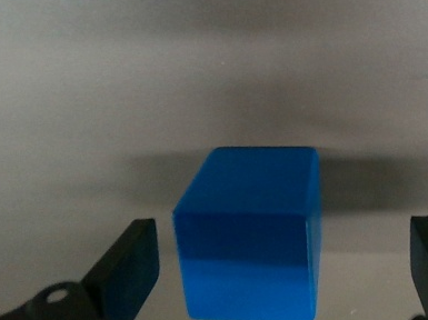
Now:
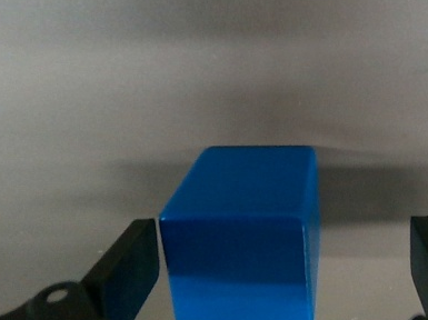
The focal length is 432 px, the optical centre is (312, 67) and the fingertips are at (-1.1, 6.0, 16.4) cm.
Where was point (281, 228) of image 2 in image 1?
[285, 225]
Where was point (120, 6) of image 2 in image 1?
[125, 5]
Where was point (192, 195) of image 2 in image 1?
[202, 188]
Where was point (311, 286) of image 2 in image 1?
[314, 279]
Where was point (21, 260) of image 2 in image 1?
[29, 252]
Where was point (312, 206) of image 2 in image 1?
[315, 202]
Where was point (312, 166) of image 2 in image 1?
[315, 165]
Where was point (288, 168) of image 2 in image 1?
[292, 168]
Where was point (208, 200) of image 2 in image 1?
[217, 194]
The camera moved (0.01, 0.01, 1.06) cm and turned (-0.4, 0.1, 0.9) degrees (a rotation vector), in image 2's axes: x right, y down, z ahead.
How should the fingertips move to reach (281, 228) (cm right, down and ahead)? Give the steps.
Same point in image 1: (285, 225)
Lens distortion: small
With the camera's turn undone = (285, 225) rotated by (0.4, -0.1, -0.9) degrees = (287, 222)
Disparity in x = 287 - 281 = 6 px, too small to triangulate
Depth by eye: about 13.4 cm
Right of the camera = (x - centre x) * depth / focal length = (281 - 312) * 13.4 / 432 = -1.0 cm
Down from the camera = (y - centre y) * depth / focal length = (228 - 67) * 13.4 / 432 = 5.0 cm
From the fingertips = (right, down, depth) - fingertips = (-1.0, 5.0, 13.4) - (-1.1, 6.0, 16.4) = (0.1, -1.0, -3.0) cm
Between the fingers? maybe
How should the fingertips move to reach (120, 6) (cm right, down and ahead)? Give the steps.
Same point in image 1: (125, 5)
Lens distortion: small
With the camera's turn undone = (125, 5) rotated by (0.4, -0.1, -0.9) degrees = (123, 5)
Disparity in x = 123 - 120 = 3 px, too small to triangulate
Depth by eye: about 16.9 cm
Right of the camera = (x - centre x) * depth / focal length = (120 - 312) * 16.9 / 432 = -7.5 cm
Down from the camera = (y - centre y) * depth / focal length = (6 - 67) * 16.9 / 432 = -2.4 cm
From the fingertips = (right, down, depth) - fingertips = (-7.5, -2.4, 16.9) - (-1.1, 6.0, 16.4) = (-6.4, -8.4, 0.5) cm
Between the fingers? no
